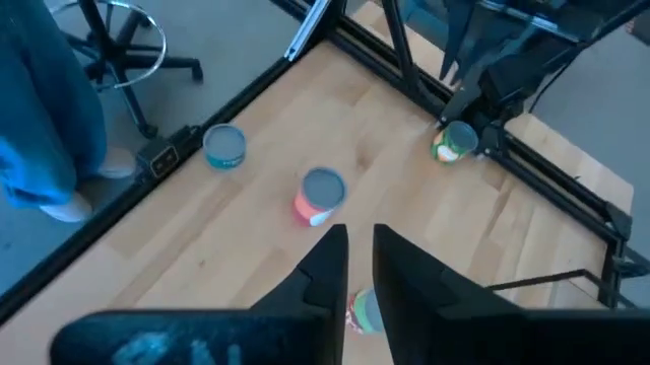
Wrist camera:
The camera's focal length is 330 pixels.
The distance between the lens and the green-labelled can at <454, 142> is 59 cm.
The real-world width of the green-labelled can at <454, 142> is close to 6 cm.
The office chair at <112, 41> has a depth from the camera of 131 cm.
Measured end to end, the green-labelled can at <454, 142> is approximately 8 cm.
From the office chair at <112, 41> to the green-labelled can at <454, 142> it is 139 cm.
